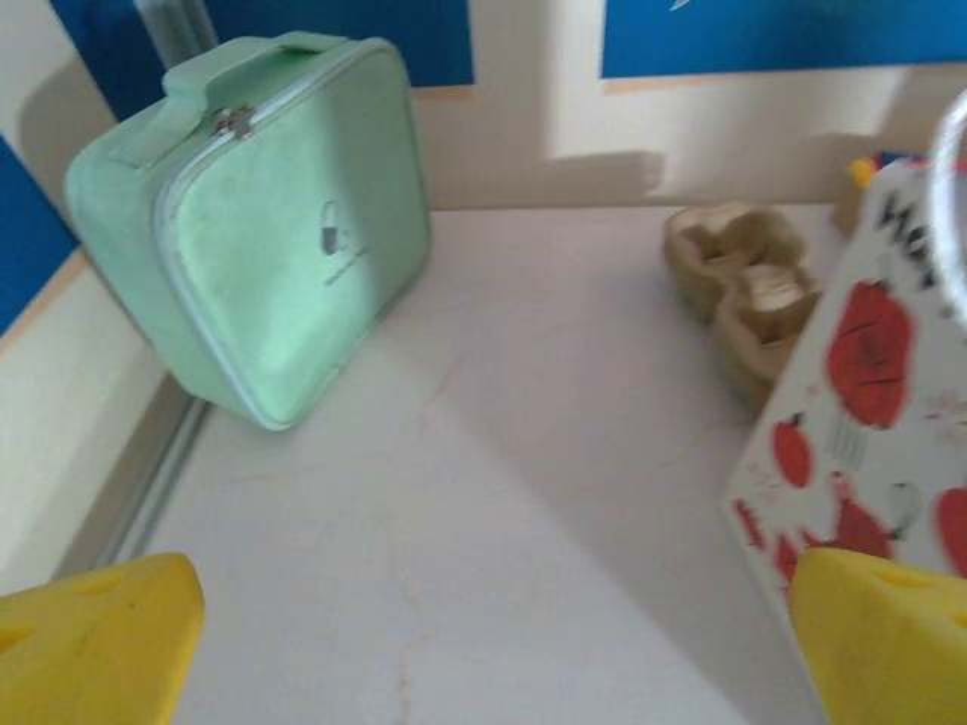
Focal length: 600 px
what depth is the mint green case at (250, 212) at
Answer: Roughly 36.5 centimetres.
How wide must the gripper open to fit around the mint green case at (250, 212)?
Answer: Roughly 26.6 centimetres.
